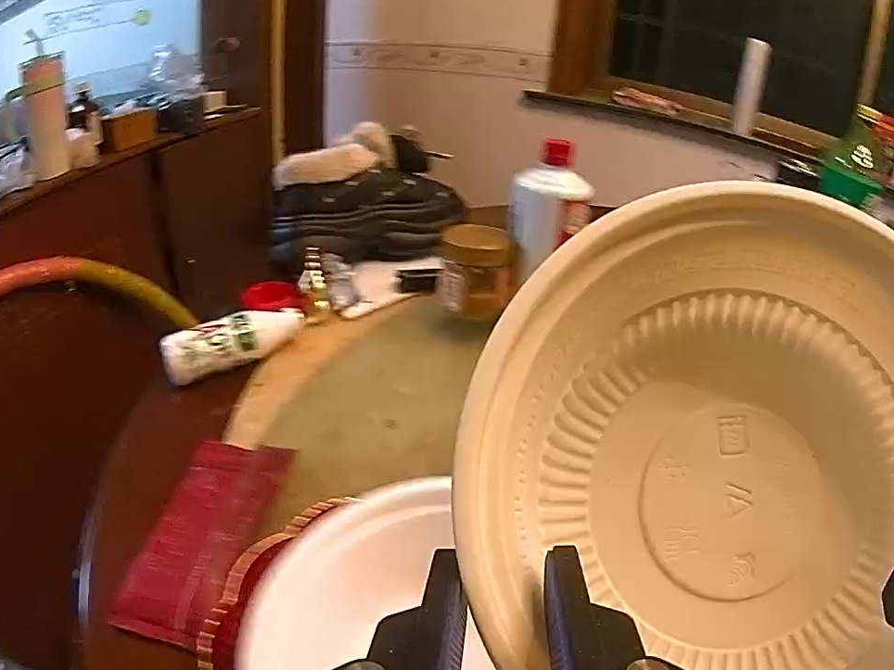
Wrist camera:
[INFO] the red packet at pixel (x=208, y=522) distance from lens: 36.0 centimetres
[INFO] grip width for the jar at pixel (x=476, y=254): 6.7 centimetres
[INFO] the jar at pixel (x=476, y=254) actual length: 9.6 centimetres
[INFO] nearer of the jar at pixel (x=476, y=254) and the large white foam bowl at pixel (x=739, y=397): The large white foam bowl
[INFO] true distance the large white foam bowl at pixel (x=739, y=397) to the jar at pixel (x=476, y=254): 42.0 centimetres
